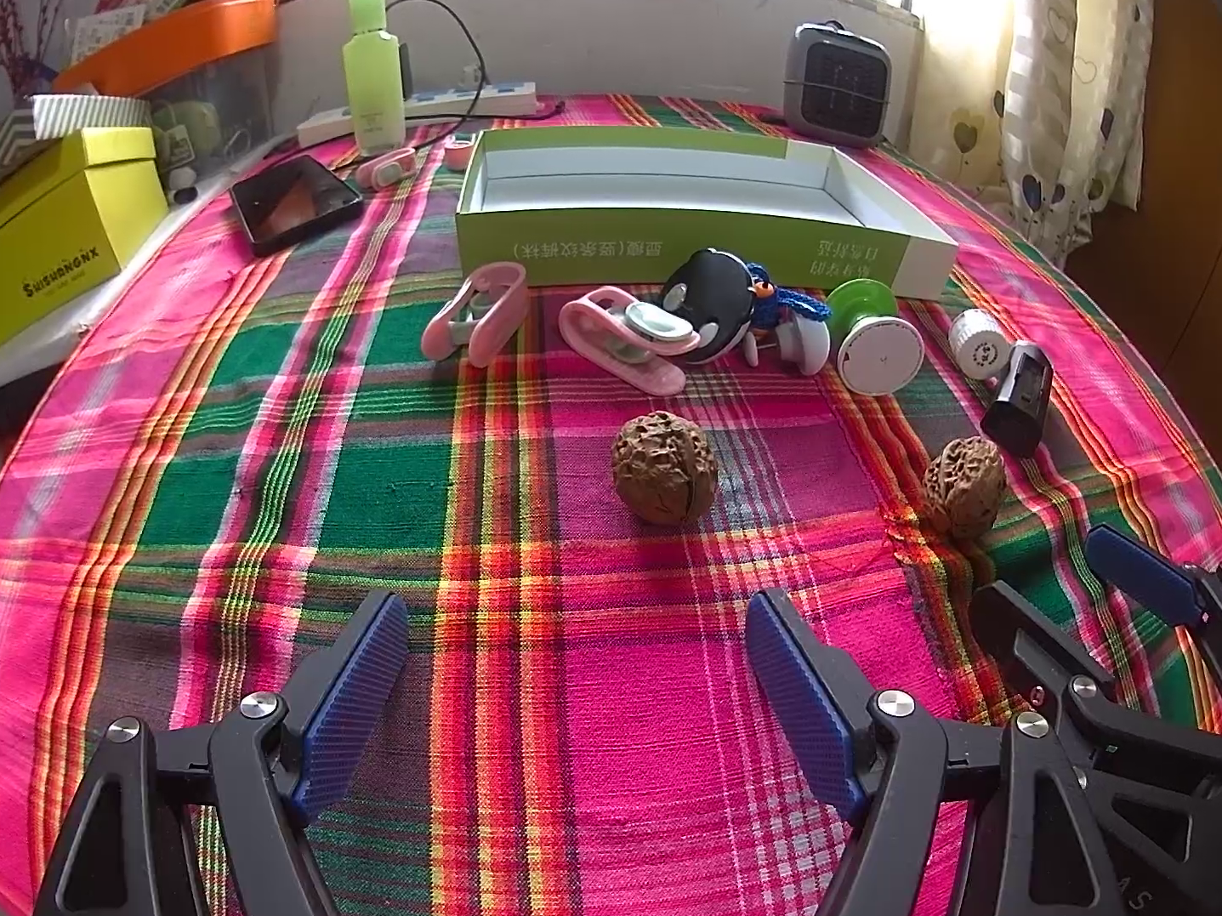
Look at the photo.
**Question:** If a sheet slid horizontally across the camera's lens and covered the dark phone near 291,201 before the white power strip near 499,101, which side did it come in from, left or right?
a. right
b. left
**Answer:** b

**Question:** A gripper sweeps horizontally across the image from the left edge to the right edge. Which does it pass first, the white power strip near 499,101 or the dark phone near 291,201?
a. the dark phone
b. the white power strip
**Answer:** a

